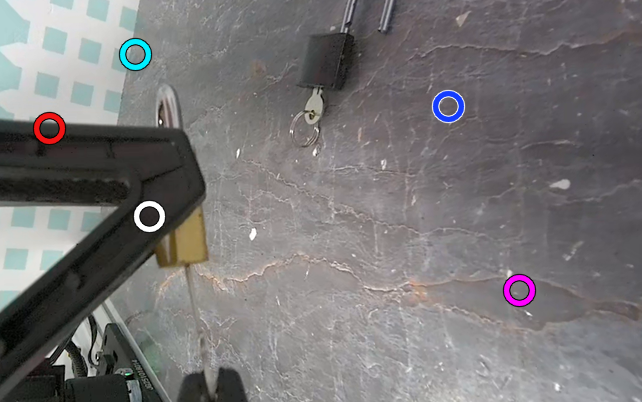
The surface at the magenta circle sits 17.6cm from the camera.
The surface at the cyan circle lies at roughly 49.1cm from the camera.
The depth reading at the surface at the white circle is 8.0cm.
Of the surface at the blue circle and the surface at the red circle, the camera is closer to the surface at the red circle.
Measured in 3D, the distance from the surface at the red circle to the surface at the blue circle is 16.7cm.
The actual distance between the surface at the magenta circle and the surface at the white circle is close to 14.3cm.
